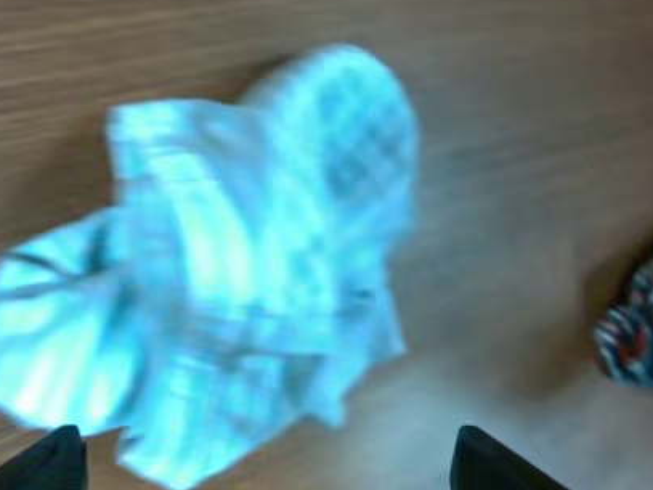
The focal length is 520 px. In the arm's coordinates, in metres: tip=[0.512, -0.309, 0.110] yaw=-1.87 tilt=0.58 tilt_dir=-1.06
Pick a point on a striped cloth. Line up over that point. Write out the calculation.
Striped cloth: at (188, 322)
Where the gripper would land: (171, 360)
Error right in the picture ≈ 0.004 m
Error up in the picture ≈ 0.013 m
Picture right, in the arm's axes = (cos(yaw), sin(yaw)) = (cos(-1.87), sin(-1.87)) = (-0.295, -0.956)
Picture up, in the arm's axes = (-sin(yaw), cos(yaw)) = (0.956, -0.295)
Move = error right × picture right + error up × picture up = 0.004 × (-0.295, -0.956) + 0.013 × (0.956, -0.295) = (0.011, -0.008) m
Target = tip + move = (0.512, -0.309) + (0.011, -0.008) = (0.523, -0.317) m
Distance to move = √(0.011² + (-0.008)²) = 0.014 m
Lined up to begin with (within 0.02 m)? 0.014 < 0.02, so yes
